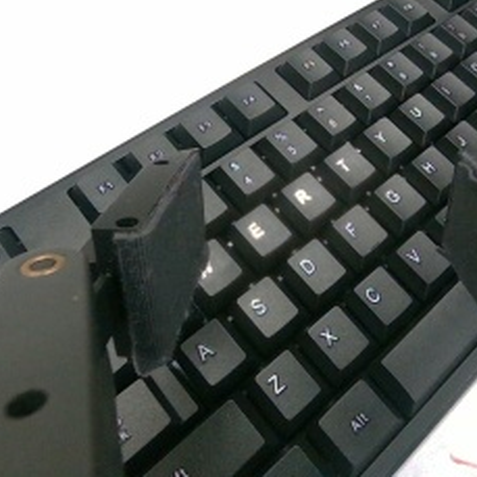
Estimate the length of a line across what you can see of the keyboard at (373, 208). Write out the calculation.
True size ~ 13.1 cm
Opposite edges: (284, 53), (472, 382)
Apparent size = sqrt((472 - 284)**2 + (382 - 53)**2) = 379 px
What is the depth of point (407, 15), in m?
0.19
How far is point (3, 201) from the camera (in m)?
0.15
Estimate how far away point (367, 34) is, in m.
0.18
